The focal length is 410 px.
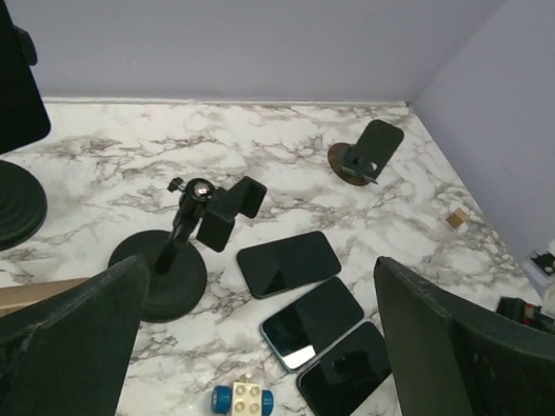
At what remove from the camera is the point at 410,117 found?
93.2 cm

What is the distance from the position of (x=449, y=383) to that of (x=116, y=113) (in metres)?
0.591

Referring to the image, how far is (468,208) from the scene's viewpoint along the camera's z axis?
2.721 feet

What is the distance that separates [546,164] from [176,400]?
0.758 metres

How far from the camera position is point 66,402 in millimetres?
93

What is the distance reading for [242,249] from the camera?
1.780 ft

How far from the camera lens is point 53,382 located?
0.087 metres

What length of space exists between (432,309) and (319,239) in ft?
1.677

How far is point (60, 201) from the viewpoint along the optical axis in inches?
18.88

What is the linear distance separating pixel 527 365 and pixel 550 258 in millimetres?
438

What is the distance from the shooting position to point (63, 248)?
0.452 meters

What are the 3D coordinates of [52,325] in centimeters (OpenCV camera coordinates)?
(-4.8, 2.5, 8.7)

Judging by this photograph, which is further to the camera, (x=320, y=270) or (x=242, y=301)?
(x=320, y=270)

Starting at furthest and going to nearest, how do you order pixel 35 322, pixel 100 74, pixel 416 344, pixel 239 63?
pixel 239 63 → pixel 100 74 → pixel 416 344 → pixel 35 322

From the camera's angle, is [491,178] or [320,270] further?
[491,178]

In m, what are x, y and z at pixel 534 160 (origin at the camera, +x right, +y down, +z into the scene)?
(0.494, -0.091, 0.786)

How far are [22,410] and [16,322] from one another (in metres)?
0.018

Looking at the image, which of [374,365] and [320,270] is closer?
[374,365]

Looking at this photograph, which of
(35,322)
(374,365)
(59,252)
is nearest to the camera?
(35,322)

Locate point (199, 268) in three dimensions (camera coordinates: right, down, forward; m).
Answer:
(-0.094, 0.072, 0.494)

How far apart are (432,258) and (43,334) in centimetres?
69.2

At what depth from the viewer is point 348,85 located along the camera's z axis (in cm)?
82.4

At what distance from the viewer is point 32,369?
8.0 cm
